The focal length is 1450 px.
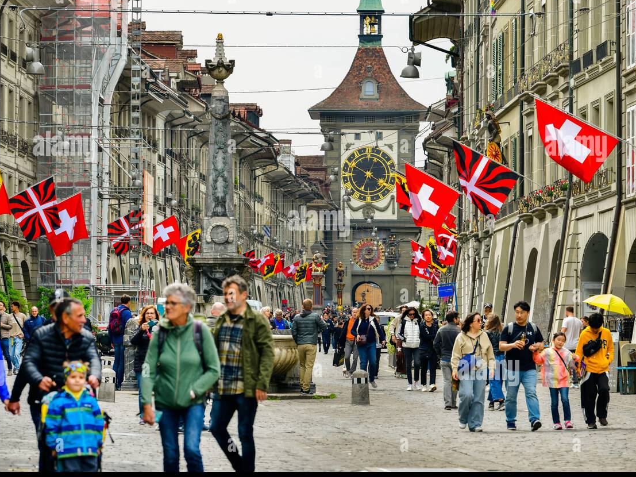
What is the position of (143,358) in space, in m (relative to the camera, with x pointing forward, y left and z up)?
(22.43, 2.70, -1.85)

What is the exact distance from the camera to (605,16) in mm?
36565

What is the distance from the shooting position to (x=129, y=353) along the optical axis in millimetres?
28644

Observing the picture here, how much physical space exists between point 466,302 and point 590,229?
26042 millimetres

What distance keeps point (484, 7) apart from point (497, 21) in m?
2.83

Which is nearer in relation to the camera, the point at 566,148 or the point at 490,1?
the point at 566,148

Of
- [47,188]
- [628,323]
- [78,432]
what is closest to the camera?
[78,432]

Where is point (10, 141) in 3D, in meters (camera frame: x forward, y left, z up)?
(53.53, 11.34, 3.59)

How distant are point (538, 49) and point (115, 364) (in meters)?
21.8

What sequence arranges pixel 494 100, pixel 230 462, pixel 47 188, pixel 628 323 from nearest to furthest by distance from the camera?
1. pixel 230 462
2. pixel 628 323
3. pixel 47 188
4. pixel 494 100

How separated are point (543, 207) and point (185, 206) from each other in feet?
130

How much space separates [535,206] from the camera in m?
44.4

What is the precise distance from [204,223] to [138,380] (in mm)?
8134

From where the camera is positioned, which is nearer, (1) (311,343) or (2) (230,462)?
(2) (230,462)

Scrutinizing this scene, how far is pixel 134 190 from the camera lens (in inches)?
2410

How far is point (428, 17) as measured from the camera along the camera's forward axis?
206 ft

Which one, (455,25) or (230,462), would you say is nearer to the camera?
(230,462)

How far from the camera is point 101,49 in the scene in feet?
189

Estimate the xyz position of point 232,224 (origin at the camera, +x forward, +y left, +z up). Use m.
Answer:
(32.88, 1.94, 0.32)

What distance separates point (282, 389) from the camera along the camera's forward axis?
26.2 meters

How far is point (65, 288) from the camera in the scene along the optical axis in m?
54.9

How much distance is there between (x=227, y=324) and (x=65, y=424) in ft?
7.51

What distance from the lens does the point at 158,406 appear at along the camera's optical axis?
432 inches
